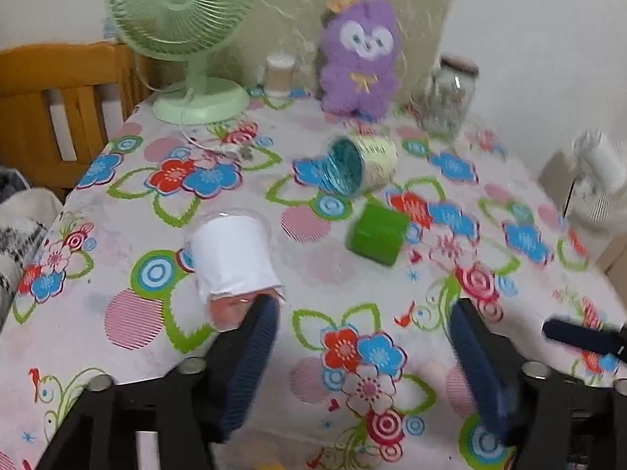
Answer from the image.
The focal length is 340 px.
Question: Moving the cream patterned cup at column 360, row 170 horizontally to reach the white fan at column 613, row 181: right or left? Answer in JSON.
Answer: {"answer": "right"}

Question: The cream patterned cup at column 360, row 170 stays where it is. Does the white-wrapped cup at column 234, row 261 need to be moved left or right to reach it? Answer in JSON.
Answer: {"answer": "right"}

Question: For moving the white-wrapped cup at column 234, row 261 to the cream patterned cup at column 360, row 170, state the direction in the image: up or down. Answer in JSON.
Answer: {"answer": "up"}

